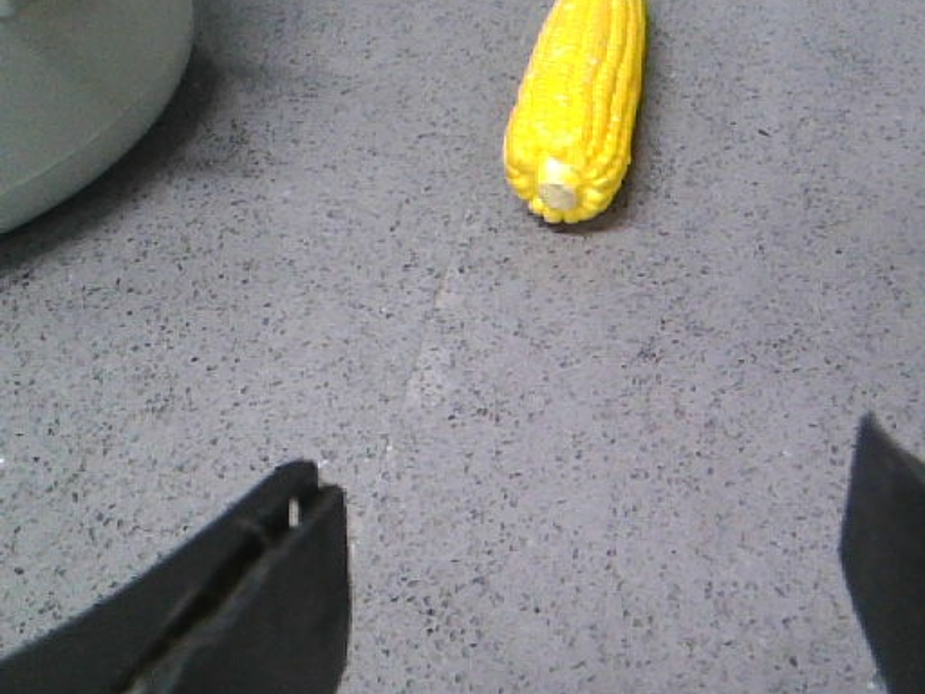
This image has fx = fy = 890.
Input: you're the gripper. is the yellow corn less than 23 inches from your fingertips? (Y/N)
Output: Y.
